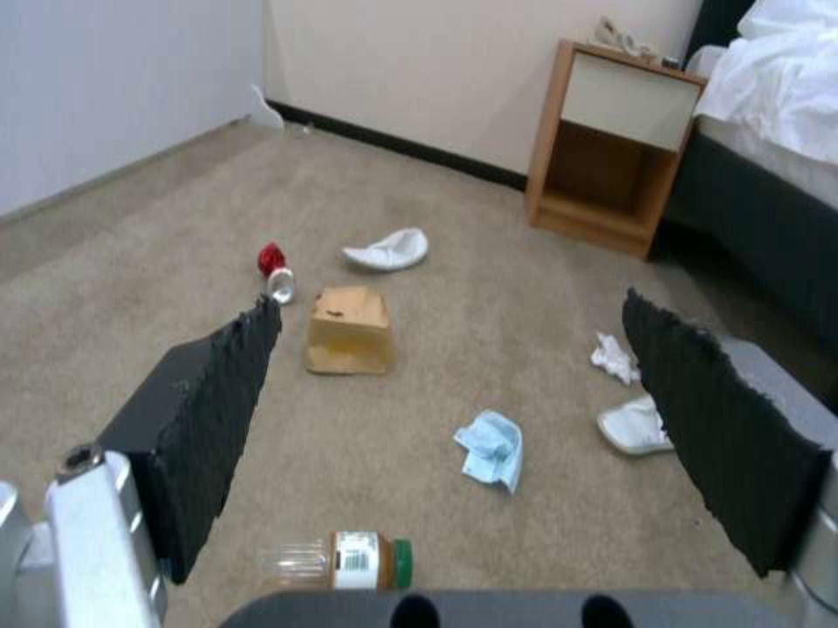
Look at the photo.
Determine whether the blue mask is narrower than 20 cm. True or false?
true

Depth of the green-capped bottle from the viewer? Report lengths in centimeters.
45.3 cm

